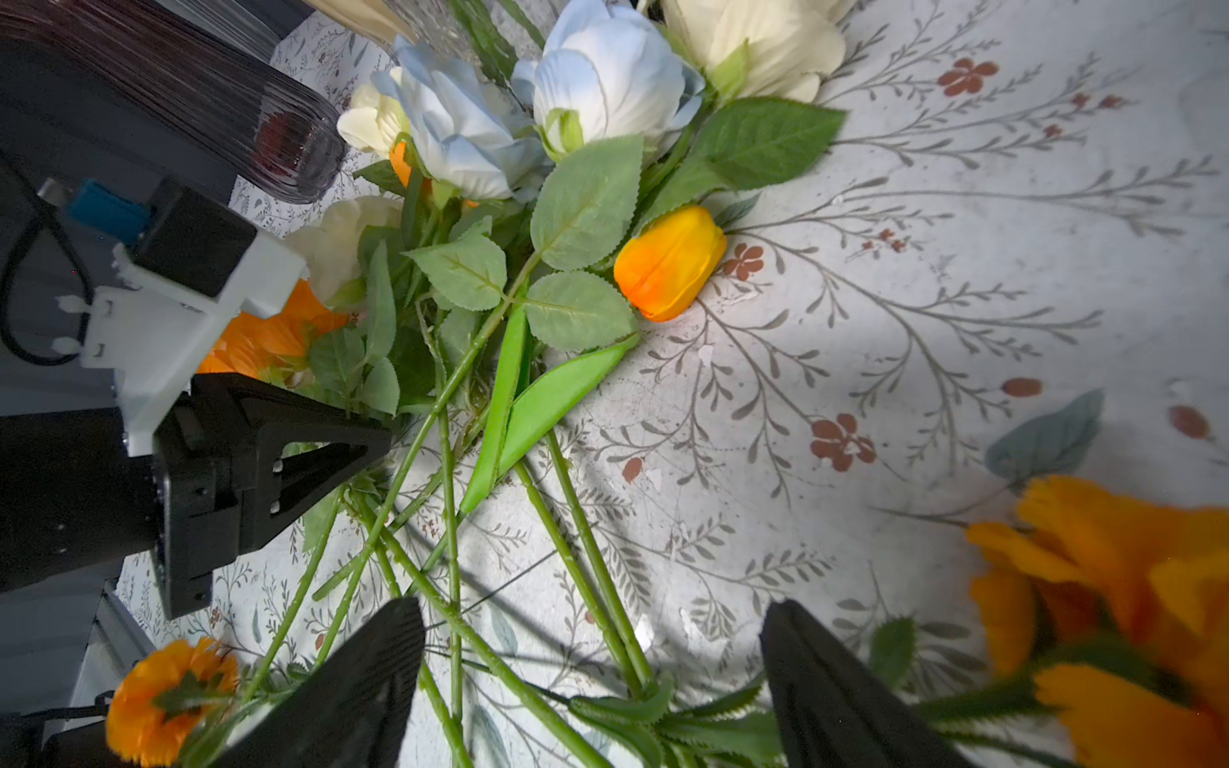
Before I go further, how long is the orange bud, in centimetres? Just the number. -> 4.4
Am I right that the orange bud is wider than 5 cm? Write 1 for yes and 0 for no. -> 0
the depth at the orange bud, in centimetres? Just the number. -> 16.6
